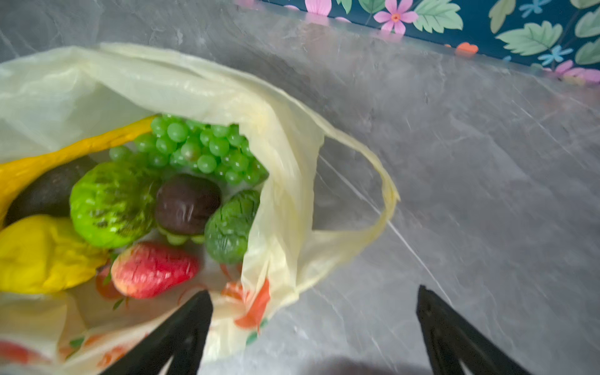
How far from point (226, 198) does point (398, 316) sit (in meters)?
0.229

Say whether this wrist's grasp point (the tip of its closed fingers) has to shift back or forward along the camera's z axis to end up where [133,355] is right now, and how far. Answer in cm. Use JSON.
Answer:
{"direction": "back", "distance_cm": 3.6}

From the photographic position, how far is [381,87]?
30.2cm

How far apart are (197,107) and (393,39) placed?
319 mm

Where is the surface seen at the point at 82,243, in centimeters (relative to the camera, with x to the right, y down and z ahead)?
(-20.9, 5.3, 19.2)

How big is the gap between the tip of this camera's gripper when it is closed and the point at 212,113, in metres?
0.132

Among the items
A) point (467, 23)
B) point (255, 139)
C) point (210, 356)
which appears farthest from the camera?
point (467, 23)

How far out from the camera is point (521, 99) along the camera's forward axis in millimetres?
313

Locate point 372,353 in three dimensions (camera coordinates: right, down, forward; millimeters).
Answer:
(63, 170, 221)

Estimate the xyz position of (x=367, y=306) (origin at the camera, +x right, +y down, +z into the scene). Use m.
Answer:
(0.061, 0.129, 0.232)

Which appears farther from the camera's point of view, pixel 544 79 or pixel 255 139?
pixel 544 79

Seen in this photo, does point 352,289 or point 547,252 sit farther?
point 547,252

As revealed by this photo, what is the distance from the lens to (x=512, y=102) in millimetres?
311

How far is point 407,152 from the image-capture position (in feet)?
0.919

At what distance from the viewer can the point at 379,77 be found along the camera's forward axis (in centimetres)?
30.6

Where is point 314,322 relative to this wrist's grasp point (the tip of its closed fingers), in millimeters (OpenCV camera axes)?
(3, 90, 131)

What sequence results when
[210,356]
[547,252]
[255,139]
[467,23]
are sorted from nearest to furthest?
[255,139], [210,356], [547,252], [467,23]

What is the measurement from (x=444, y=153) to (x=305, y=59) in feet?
0.750

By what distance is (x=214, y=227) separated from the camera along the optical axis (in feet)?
0.644

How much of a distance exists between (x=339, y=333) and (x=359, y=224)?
11.1 cm

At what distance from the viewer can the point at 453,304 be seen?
9.38 inches

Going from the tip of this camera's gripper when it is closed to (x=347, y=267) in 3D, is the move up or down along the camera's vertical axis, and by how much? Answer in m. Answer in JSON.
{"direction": "down", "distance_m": 0.041}

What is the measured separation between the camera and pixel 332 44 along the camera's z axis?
0.315 meters

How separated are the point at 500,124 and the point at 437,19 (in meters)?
0.174

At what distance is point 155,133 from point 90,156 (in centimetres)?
10.9

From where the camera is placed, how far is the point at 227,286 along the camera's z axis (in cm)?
19.6
